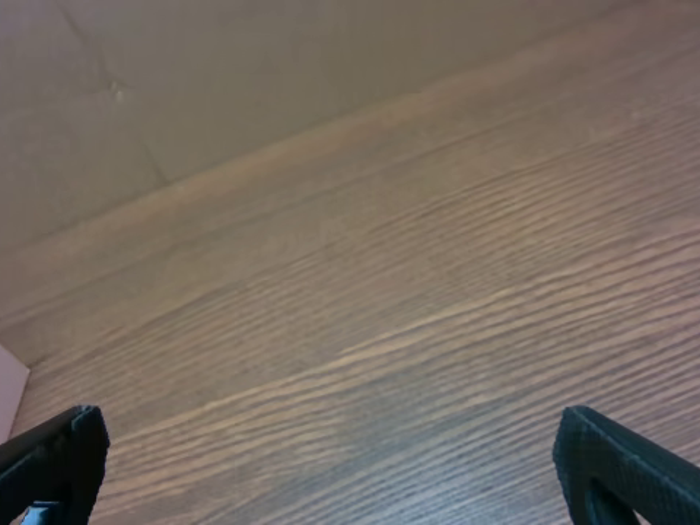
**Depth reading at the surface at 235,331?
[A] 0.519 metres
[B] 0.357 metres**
B

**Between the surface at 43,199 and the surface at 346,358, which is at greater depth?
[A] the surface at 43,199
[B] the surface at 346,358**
A

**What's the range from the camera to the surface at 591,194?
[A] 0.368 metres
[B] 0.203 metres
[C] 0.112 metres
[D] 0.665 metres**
A

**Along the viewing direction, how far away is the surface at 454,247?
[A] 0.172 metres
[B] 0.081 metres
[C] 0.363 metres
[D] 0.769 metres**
C

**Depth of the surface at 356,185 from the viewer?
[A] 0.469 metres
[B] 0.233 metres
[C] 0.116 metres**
A

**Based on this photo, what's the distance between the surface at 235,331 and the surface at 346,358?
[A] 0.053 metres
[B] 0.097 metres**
B

